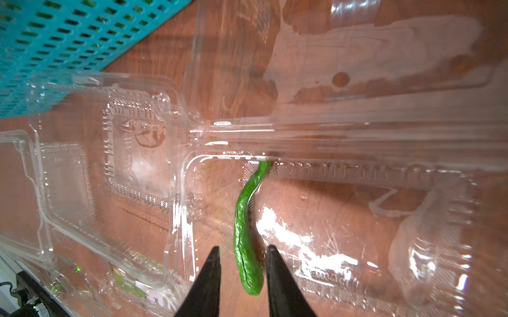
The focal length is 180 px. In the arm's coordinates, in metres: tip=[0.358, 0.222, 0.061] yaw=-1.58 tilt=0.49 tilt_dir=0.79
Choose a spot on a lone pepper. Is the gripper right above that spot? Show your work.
Lone pepper: at (242, 228)
Spot straight below the gripper: (272, 217)
Offset right in the image: about -0.022 m
Offset up in the image: about -0.009 m
Image right, in the arm's axes = (cos(yaw), sin(yaw)) = (cos(-1.58), sin(-1.58)) = (-0.009, -1.000)
Image up, in the arm's axes = (-sin(yaw), cos(yaw)) = (1.000, -0.009)
Move = offset right * image right + offset up * image up = -0.022 * (-0.009, -1.000) + (-0.009) * (1.000, -0.009) = (-0.009, 0.022) m
Goal = tip + move = (0.358, 0.222) + (-0.009, 0.022) = (0.349, 0.244) m
Distance to move = sqrt((-0.009)^2 + 0.022^2) = 0.024 m
Lined up (within 0.02 m)? 0.024 >= 0.02, so no
